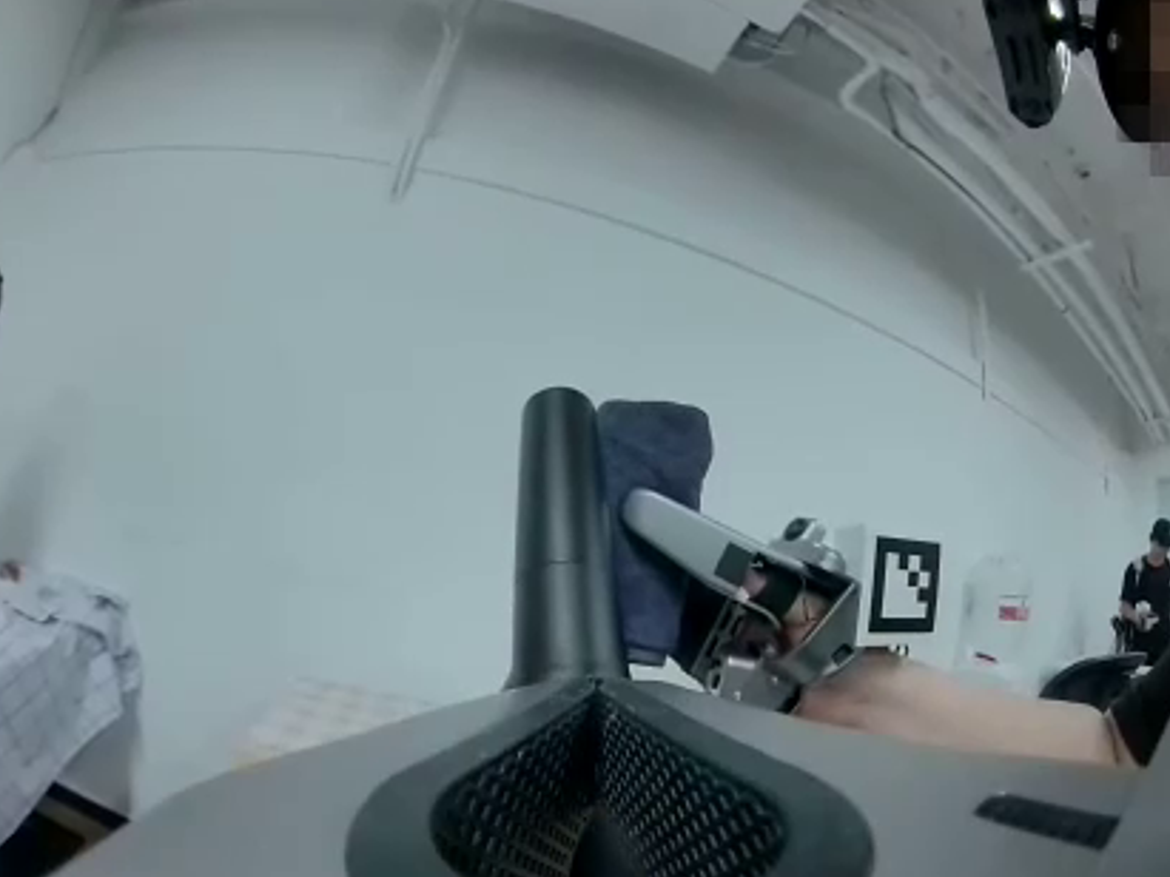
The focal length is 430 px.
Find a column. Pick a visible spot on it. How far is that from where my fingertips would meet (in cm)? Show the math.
Where the fingertips would meet: pixel (622, 662), depth ≈ 11.0 cm
Column: pixel (562, 536), depth ≈ 16.8 cm
Ahead = object depth − fingertip depth = 16.8 − 11.0 = 5.8 cm
Right of the fingertips ≈ -2.0 cm
Down from the fingertips ≈ -2.5 cm
Straight-line distance = √(ahead² + right² + down²) = √(5.8² + (-2.0)² + (-2.5)²) = 6.6 cm
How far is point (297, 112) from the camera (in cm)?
99.3
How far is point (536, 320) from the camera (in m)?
1.134
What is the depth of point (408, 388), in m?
1.026
